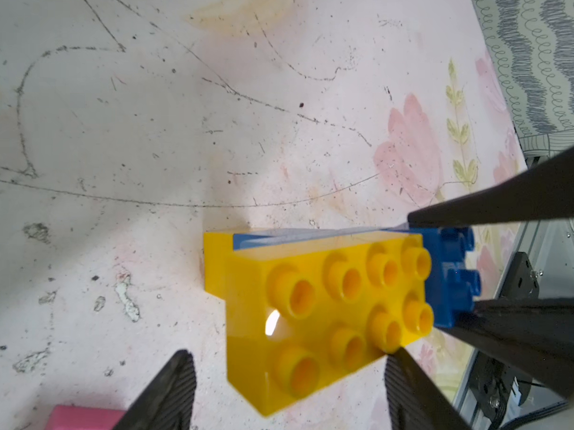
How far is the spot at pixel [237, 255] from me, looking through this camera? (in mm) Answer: 78mm
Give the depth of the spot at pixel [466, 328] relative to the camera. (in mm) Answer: 111mm
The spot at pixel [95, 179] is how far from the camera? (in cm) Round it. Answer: 15cm
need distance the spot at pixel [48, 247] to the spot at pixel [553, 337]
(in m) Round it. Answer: 0.19m
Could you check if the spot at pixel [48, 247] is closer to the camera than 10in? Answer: Yep
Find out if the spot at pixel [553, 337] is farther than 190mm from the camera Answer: Nope
